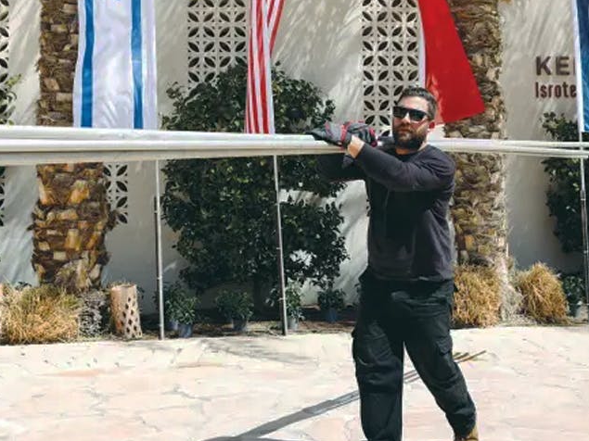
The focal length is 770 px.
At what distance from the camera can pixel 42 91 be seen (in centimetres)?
831

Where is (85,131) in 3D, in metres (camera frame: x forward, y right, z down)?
(2.69, -0.72, -0.31)

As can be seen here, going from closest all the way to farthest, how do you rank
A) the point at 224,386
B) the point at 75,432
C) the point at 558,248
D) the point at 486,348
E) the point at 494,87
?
the point at 75,432
the point at 224,386
the point at 486,348
the point at 494,87
the point at 558,248

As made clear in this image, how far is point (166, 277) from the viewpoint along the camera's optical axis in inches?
374

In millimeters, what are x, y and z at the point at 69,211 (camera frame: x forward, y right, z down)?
(8287, -2373, -97)

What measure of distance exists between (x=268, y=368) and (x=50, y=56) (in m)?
4.22

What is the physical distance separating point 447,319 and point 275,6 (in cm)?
500

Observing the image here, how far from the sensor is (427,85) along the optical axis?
7.82 metres

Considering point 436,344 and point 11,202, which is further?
point 11,202

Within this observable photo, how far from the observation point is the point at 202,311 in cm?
938

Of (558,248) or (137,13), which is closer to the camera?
(137,13)

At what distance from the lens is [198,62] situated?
9663mm

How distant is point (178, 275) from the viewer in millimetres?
9463

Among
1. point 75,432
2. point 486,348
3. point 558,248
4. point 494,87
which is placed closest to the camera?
point 75,432

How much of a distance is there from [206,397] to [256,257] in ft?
12.4

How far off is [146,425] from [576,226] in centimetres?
684

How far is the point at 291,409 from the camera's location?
4.96m

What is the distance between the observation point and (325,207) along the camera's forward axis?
30.9 ft

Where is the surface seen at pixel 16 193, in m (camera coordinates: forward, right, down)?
(9.29, -3.27, -0.33)

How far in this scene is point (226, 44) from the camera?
9.74 m

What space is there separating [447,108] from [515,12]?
3229 mm

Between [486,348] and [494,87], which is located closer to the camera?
[486,348]

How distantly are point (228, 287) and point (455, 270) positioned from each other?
9.14ft
